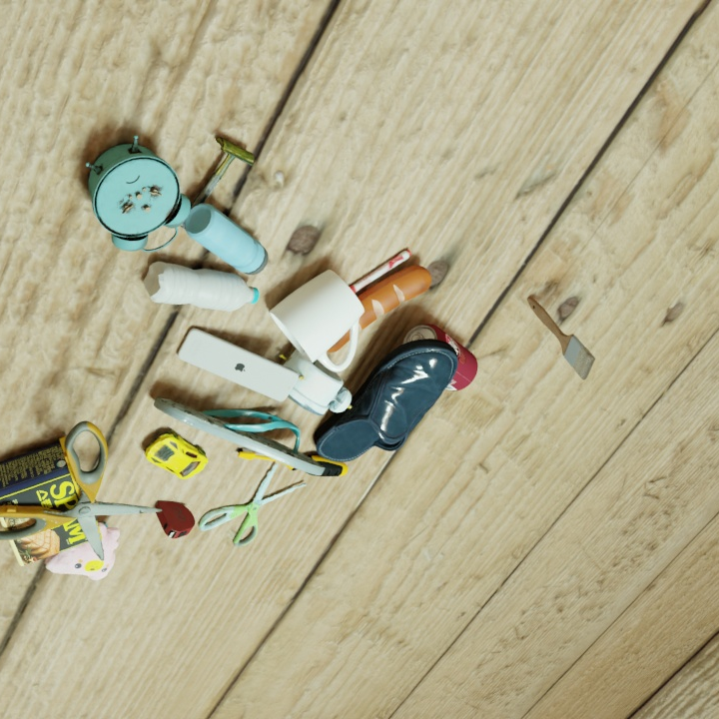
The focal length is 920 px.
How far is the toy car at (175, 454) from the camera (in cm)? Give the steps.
Edges: (152, 439), (202, 470)
Physical size ≈ 7.6 cm
Size in pixels = √((202 - 152)² + (470 - 439)²) = 59 px
Distance = focal length · physical size / size in pixels = 920 · 7.6 / 59 = 118.5 cm
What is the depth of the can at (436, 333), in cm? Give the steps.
Edges: (416, 325), (469, 384)
Physical size ≈ 10.9 cm
Size in pixels = √((469 - 416)² + (384 - 325)²) = 79 px
Distance = focal length · physical size / size in pixels = 920 · 10.9 / 79 = 126.9 cm
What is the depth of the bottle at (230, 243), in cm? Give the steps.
Edges: (189, 212), (263, 268)
Physical size ≈ 10.0 cm
Size in pixels = √((263 - 189)² + (268 - 212)²) = 93 px
Distance = focal length · physical size / size in pixels = 920 · 10.0 / 93 = 98.9 cm
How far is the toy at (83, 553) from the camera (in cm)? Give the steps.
Edges: (53, 573), (116, 528)
Physical size ≈ 10.4 cm
Size in pixels = √((116 - 53)² + (573 - 528)²) = 77 px
Distance = focal length · physical size / size in pixels = 920 · 10.4 / 77 = 124.3 cm
